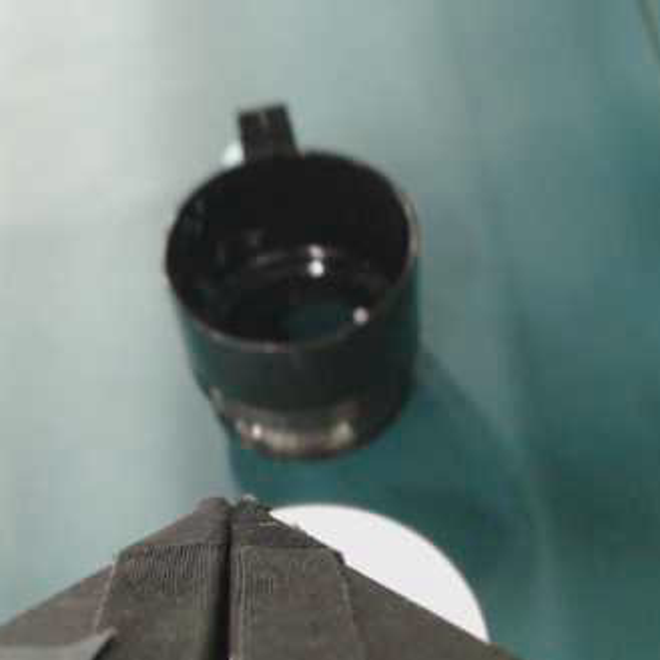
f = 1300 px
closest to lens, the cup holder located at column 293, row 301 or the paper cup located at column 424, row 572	the paper cup
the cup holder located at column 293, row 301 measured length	4.1 inches
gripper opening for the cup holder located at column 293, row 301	2.8 inches
